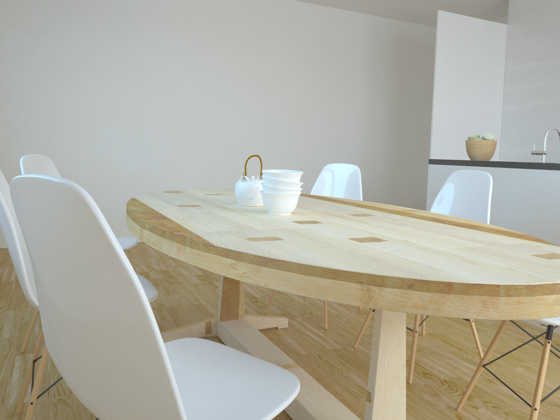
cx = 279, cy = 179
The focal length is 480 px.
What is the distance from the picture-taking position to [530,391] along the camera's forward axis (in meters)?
2.00

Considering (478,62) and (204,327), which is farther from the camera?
(478,62)

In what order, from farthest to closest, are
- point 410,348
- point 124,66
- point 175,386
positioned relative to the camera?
1. point 124,66
2. point 410,348
3. point 175,386

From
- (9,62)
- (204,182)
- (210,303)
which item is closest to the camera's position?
(210,303)

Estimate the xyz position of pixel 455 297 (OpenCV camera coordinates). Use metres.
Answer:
(0.32, 0.21, 0.87)

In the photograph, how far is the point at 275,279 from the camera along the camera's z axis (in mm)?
1015

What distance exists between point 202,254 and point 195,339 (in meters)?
0.22

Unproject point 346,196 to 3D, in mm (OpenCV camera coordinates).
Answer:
(423, 105, 3059)

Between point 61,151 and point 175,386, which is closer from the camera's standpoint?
point 175,386

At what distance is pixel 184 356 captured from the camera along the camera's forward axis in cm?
113

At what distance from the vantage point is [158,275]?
3635mm

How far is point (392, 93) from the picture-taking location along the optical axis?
620 centimetres

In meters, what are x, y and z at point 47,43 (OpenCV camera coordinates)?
(-2.14, -1.25, 4.46)

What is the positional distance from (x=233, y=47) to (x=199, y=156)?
1232 millimetres

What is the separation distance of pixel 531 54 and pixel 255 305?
385cm

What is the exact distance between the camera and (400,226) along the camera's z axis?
1.56 meters

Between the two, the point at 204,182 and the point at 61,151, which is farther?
the point at 204,182

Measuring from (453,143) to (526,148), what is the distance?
753 millimetres

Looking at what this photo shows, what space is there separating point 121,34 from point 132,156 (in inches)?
47.1

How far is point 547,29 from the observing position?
4.72 m

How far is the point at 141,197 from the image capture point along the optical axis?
2.18 meters

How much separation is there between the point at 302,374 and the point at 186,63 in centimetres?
386

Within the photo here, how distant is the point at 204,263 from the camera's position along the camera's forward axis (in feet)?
3.82
